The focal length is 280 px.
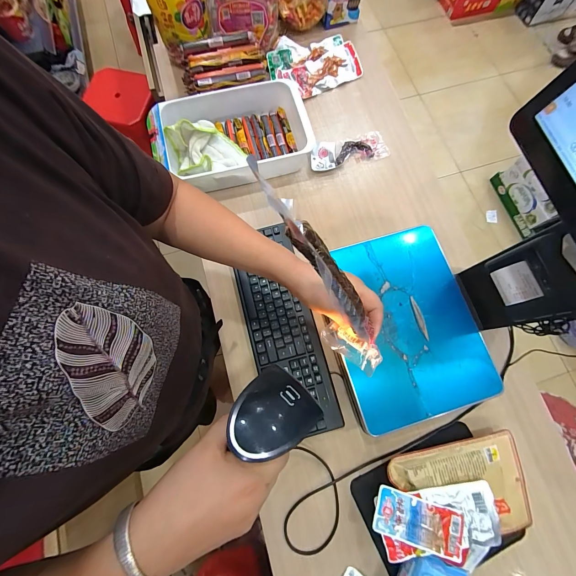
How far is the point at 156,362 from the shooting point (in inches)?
11.05

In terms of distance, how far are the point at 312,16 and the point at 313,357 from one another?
2.982 ft

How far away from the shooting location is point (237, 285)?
61.3cm

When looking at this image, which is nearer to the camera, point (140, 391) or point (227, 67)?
point (140, 391)

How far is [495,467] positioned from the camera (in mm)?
513

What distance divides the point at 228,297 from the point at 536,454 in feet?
2.291

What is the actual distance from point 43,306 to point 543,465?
82.9cm

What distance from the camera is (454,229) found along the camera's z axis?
2.281 feet

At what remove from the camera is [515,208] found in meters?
1.608

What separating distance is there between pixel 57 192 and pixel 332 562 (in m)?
0.668

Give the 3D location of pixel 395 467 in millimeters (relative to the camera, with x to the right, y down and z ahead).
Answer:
(196, 329, 518)

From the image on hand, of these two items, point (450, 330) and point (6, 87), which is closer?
point (6, 87)

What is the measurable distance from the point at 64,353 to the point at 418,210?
70.6 cm

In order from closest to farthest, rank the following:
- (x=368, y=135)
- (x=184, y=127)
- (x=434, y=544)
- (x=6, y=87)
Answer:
(x=6, y=87), (x=434, y=544), (x=184, y=127), (x=368, y=135)

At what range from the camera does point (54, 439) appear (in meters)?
0.199

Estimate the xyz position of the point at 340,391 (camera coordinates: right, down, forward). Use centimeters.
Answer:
(10.5, 20.5, 56.2)

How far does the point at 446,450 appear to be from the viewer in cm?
52.1

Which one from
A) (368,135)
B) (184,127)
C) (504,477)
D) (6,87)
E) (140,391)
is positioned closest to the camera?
(6,87)

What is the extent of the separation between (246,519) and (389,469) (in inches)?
15.76

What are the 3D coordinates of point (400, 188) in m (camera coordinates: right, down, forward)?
(0.272, -0.241, 0.684)

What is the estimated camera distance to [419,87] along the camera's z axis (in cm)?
196.5

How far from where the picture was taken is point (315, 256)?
0.228 m

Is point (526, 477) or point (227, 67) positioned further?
point (227, 67)
